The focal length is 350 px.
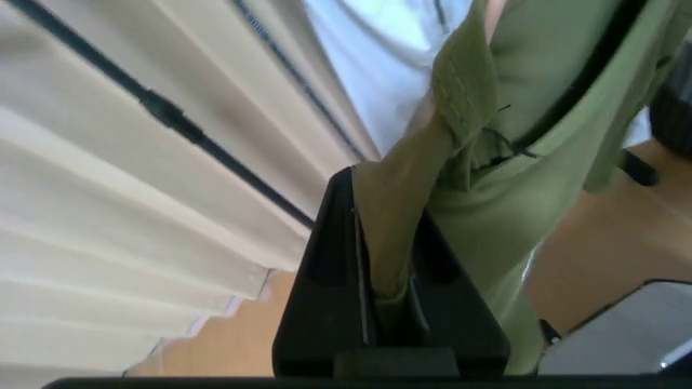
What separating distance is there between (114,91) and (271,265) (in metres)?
0.76

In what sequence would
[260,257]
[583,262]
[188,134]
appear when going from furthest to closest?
[260,257]
[583,262]
[188,134]

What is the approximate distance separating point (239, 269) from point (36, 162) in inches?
25.23

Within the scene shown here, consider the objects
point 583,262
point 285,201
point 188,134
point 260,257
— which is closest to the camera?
point 188,134

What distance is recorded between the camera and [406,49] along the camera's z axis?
61.1cm

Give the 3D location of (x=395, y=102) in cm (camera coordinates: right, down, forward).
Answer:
(12.1, -20.7, 80.6)

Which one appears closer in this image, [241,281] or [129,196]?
[129,196]

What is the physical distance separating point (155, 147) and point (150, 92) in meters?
0.30

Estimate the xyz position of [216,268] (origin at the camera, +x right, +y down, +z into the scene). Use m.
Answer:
(-0.390, 0.236, 1.107)

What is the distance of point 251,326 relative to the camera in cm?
127.3

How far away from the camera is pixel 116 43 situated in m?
0.56

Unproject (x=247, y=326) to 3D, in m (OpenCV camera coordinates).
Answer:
(-0.343, 0.486, 1.281)

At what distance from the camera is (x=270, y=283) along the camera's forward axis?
131.1 cm

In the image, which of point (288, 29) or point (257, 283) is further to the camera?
point (257, 283)

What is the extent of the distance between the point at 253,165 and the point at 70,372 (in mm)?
1080

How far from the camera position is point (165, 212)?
893mm

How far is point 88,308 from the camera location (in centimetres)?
99.8

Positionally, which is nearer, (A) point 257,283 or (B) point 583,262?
(B) point 583,262

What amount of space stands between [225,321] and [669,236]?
4.468 feet

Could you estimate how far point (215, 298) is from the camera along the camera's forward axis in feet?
3.97

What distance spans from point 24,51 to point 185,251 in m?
0.60

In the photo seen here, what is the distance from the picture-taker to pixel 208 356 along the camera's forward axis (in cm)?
129.9

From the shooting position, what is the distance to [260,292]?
4.238 ft
